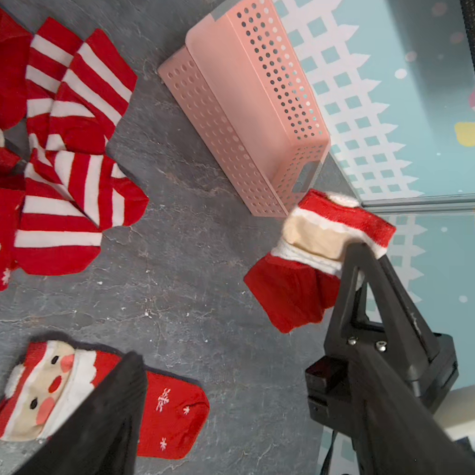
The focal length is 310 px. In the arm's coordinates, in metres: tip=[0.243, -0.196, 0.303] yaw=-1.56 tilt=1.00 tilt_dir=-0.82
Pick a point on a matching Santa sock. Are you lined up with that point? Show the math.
Matching Santa sock: pixel (177, 411)
Going straight down, the gripper lands at: (6, 285)
Offset right in the image ≈ 0.193 m
Offset up in the image ≈ -0.168 m
Image right, in the arm's axes = (cos(yaw), sin(yaw)) = (cos(-1.56), sin(-1.56)) = (0.011, -1.000)
Image up, in the arm's axes = (-sin(yaw), cos(yaw)) = (1.000, 0.011)
Move = offset right × image right + offset up × image up = 0.193 × (0.011, -1.000) + (-0.168) × (1.000, 0.011) = (-0.166, -0.195) m
New position = tip + move = (0.243, -0.196) + (-0.166, -0.195) = (0.077, -0.391) m
Distance to move = √((-0.166)² + (-0.195)²) = 0.256 m
Lined up (within 0.02 m)? 0.256 ≥ 0.02, so no
